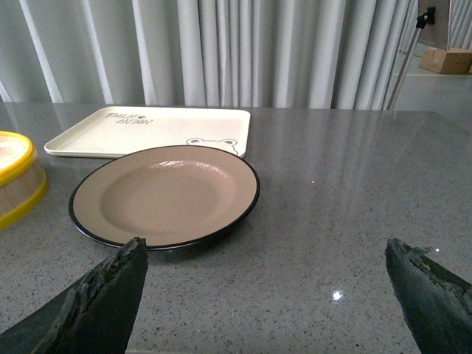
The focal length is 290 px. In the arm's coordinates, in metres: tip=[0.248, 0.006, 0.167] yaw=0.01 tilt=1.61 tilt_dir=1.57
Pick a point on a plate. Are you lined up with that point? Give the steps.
Plate: pixel (174, 197)
Where the gripper would land if lowered straight down: below the picture
Error right in the picture: about -0.092 m
Error up in the picture: about 0.250 m
Picture right, in the arm's axes = (cos(yaw), sin(yaw)) = (cos(0.01), sin(0.01)) = (1.000, 0.010)
Picture up, in the arm's axes = (-sin(yaw), cos(yaw)) = (-0.010, 1.000)
Move = error right * picture right + error up * picture up = -0.092 * (1.000, 0.010) + 0.250 * (-0.010, 1.000) = (-0.095, 0.249) m
Goal = tip + move = (0.248, 0.006) + (-0.095, 0.249) = (0.153, 0.255) m
Length of the move = sqrt((-0.095)^2 + 0.249^2) = 0.267 m
Lined up (within 0.02 m)? 0.267 >= 0.02, so no
